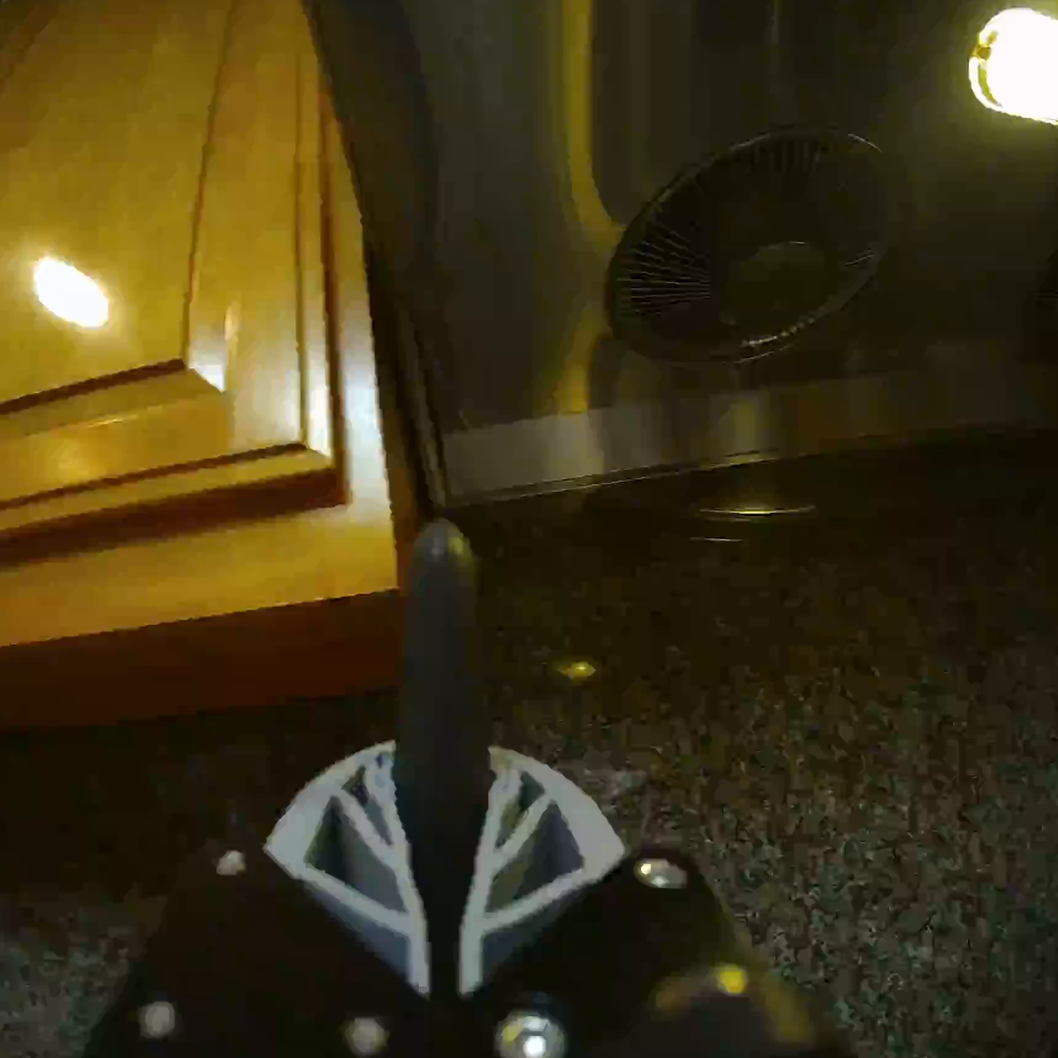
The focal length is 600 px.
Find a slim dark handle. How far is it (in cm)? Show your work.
Pixel: (439, 759)
Endpoints: (395, 761), (488, 757)
Apparent span = sqrt((488 - 395)**2 + (761 - 757)**2) = 93 px
True span ~ 1.6 cm
Distance = focal length * true span / apparent span = 600 * 1.6 / 93 = 10.3 cm
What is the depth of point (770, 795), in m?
0.488
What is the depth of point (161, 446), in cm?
29.9
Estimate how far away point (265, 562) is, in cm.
29.5
